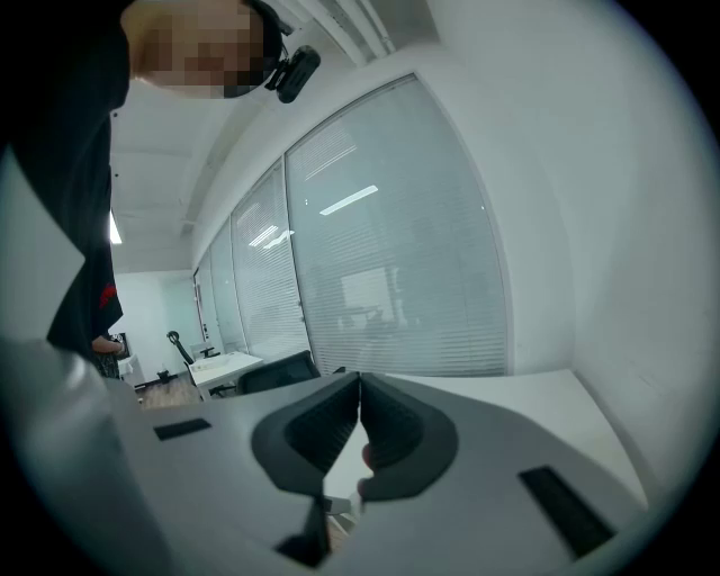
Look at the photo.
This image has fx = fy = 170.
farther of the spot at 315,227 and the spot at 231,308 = The spot at 231,308.
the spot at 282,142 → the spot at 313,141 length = 423 mm.
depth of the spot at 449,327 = 638 mm.
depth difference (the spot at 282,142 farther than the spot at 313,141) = 160 mm.
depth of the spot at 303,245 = 1021 mm.
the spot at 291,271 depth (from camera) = 1086 mm.
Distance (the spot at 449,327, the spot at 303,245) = 925 mm.
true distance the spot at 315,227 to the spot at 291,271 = 339 mm.
